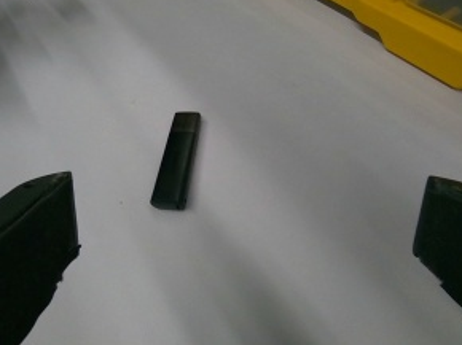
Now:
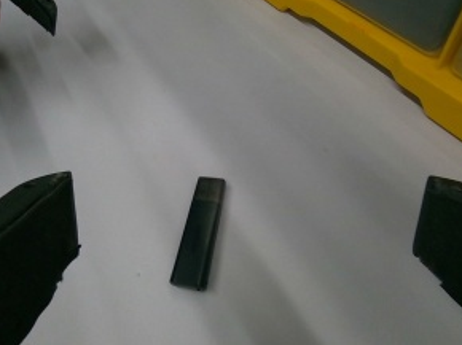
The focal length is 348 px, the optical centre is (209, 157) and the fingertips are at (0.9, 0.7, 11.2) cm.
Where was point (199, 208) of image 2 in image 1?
[176, 138]
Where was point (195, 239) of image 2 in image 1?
[173, 163]
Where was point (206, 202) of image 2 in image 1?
[182, 133]
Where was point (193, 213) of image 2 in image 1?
[171, 143]
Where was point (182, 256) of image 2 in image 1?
[162, 178]
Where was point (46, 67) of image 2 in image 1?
[24, 32]
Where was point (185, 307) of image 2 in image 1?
[166, 225]
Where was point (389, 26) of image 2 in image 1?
out of view
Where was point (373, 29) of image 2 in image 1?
out of view
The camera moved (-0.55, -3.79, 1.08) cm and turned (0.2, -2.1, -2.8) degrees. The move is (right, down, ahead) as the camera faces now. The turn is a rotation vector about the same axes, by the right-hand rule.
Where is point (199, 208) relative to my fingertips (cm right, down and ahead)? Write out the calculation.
Same point in image 1: (176, 138)
Lens distortion: small
With the camera's turn undone = (176, 138) rotated by (-0.2, 2.1, 2.8) degrees = (190, 138)
Shift in y = 138 - 208 = -70 px
Pixels from centre = 138 - 157 = -19 px
Depth = (focal length * move down - pixels from centre * move ahead) / shift = (348 * (-3.79) - (-19) * 1.08) / (-70) = (-1318.92 - (-20.52)) / (-70) = -1298.4 / (-70) = 18.5 cm
Right of the camera = (x - centre x) * depth / focal length = (199 - 209) * 18.5 / 348 = -0.5 cm
Down from the camera = (y - centre y) * depth / focal length = (208 - 157) * 18.5 / 348 = 2.7 cm
Offset = (right, down, depth) - fingertips = (-0.5, 2.7, 18.5) - (0.9, 0.7, 11.2) = (-1.4, 2.0, 7.3) cm
Between the fingers? no
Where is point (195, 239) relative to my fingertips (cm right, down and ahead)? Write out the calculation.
Same point in image 1: (173, 163)
Lens distortion: small
With the camera's turn undone = (173, 163) rotated by (-0.2, 2.1, 2.8) degrees = (186, 163)
Shift in y = 163 - 239 = -76 px
Pixels from centre = 163 - 157 = 6 px
Depth = (focal length * move down - pixels from centre * move ahead) / shift = (348 * (-3.79) - 6 * 1.08) / (-76) = (-1318.92 - 6.48) / (-76) = -1325.4 / (-76) = 17.4 cm
Right of the camera = (x - centre x) * depth / focal length = (195 - 209) * 17.4 / 348 = -0.7 cm
Down from the camera = (y - centre y) * depth / focal length = (239 - 157) * 17.4 / 348 = 4.1 cm
Offset = (right, down, depth) - fingertips = (-0.7, 4.1, 17.4) - (0.9, 0.7, 11.2) = (-1.6, 3.4, 6.2) cm
Between the fingers? no
